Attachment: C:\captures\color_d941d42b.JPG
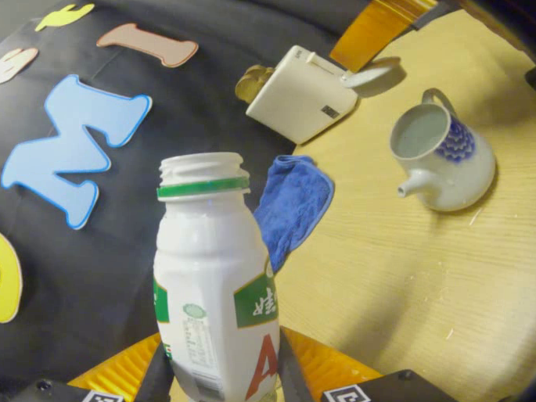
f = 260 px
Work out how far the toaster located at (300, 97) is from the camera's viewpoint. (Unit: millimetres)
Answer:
Maybe 440 millimetres.
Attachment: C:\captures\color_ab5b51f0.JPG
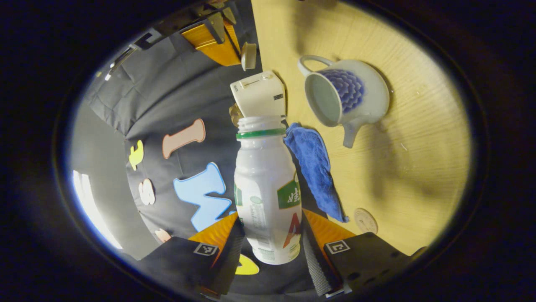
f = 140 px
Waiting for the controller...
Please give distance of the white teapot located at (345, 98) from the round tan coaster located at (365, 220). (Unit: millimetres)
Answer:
Around 293 millimetres, point to point.
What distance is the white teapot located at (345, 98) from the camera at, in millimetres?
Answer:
It's roughly 78 millimetres from the lens.
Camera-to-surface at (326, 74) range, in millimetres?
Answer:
Close to 78 millimetres.
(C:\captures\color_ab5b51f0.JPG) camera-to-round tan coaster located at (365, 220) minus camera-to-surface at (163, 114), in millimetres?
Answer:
-351 millimetres.
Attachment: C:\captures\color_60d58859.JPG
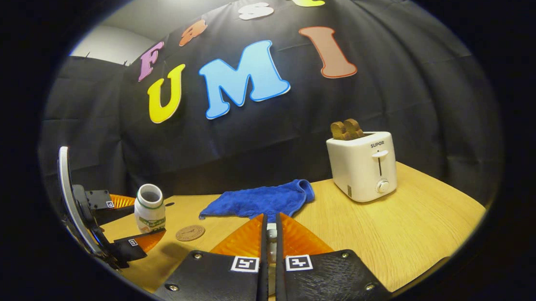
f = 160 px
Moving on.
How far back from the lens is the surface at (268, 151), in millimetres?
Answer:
The surface at (268, 151) sits about 583 millimetres away.
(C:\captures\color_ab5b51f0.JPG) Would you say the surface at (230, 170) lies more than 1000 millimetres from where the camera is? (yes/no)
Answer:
no
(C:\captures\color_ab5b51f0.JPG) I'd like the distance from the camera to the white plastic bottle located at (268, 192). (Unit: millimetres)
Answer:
Close to 92 millimetres.
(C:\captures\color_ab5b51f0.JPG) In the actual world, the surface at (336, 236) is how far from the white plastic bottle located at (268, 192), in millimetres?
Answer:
Close to 67 millimetres.
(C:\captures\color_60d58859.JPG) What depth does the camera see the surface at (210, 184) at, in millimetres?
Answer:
Looks like 666 millimetres.
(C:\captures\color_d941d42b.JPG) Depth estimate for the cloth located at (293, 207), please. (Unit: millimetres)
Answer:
I'd estimate 404 millimetres.
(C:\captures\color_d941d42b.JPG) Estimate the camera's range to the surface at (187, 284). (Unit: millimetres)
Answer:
It's 82 millimetres away.
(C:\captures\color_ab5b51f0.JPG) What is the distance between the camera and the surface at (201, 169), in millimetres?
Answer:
I'd estimate 566 millimetres.
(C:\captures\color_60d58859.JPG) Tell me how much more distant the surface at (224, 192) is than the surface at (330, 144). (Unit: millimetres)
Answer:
The gap is 223 millimetres.
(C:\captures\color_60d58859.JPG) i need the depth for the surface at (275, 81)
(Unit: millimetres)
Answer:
Estimated at 541 millimetres.
